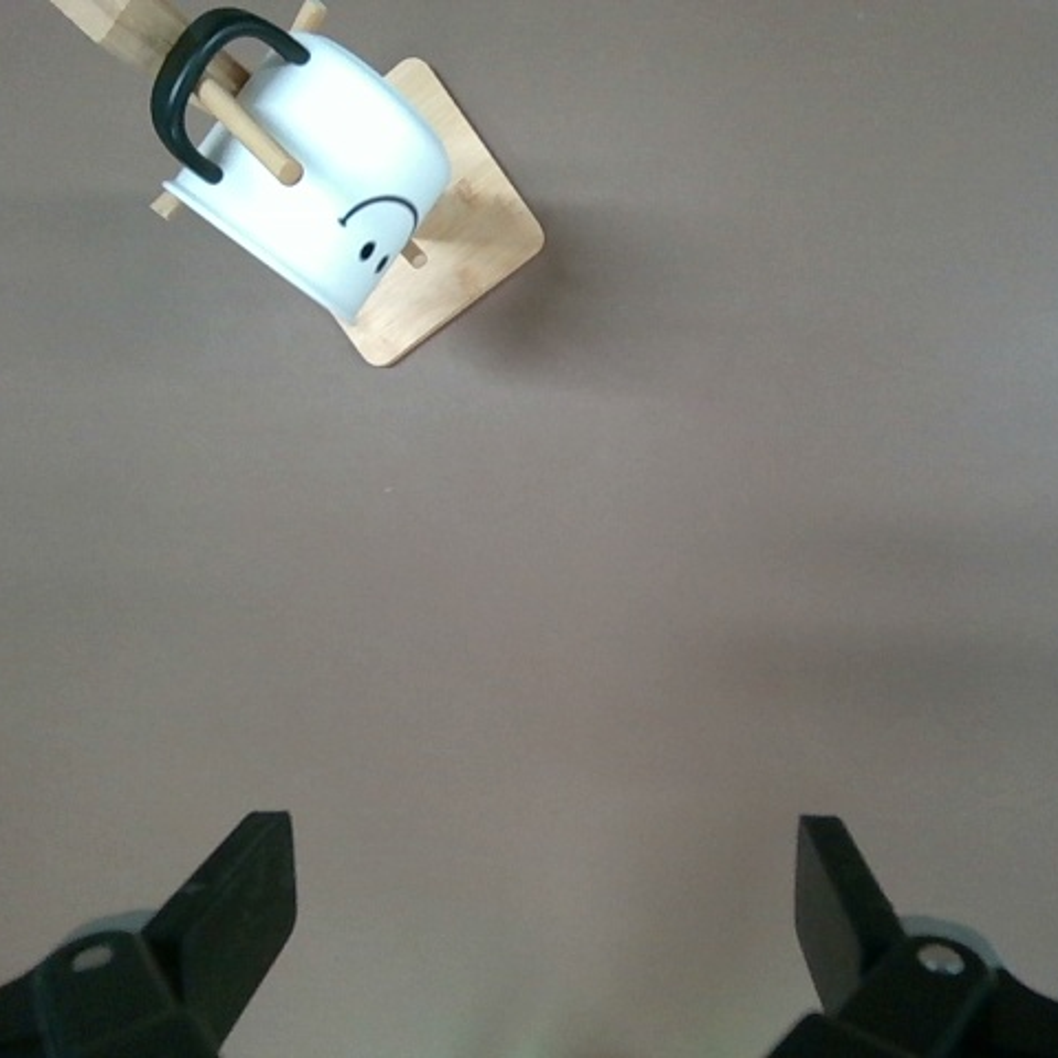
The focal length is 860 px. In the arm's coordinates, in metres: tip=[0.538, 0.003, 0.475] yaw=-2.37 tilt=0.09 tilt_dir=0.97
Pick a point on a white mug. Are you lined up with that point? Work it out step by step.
White mug: pixel (336, 230)
Going straight down, the gripper lands at: (642, 552)
Error right in the image ≈ -0.108 m
Error up in the image ≈ 0.168 m
Image right, in the arm's axes = (cos(yaw), sin(yaw)) = (cos(-2.37), sin(-2.37)) = (-0.717, -0.697)
Image up, in the arm's axes = (-sin(yaw), cos(yaw)) = (0.697, -0.717)
Move = error right * image right + error up * image up = -0.108 * (-0.717, -0.697) + 0.168 * (0.697, -0.717) = (0.195, -0.045) m
New position = tip + move = (0.538, 0.003) + (0.195, -0.045) = (0.733, -0.042) m
Distance to move = sqrt(0.195^2 + (-0.045)^2) = 0.200 m
Lined up (within 0.02 m)? 0.200 >= 0.02, so no
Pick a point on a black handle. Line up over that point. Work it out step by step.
Black handle: pixel (188, 65)
Going straight down, the gripper lands at: (642, 552)
Error right in the image ≈ -0.147 m
Error up in the image ≈ 0.219 m
Image right, in the arm's axes = (cos(yaw), sin(yaw)) = (cos(-2.37), sin(-2.37)) = (-0.717, -0.697)
Image up, in the arm's axes = (-sin(yaw), cos(yaw)) = (0.697, -0.717)
Move = error right * image right + error up * image up = -0.147 * (-0.717, -0.697) + 0.219 * (0.697, -0.717) = (0.258, -0.055) m
New position = tip + move = (0.538, 0.003) + (0.258, -0.055) = (0.796, -0.052) m
Distance to move = sqrt(0.258^2 + (-0.055)^2) = 0.264 m
Lined up before moving (within 0.02 m)? 0.264 >= 0.02, so no
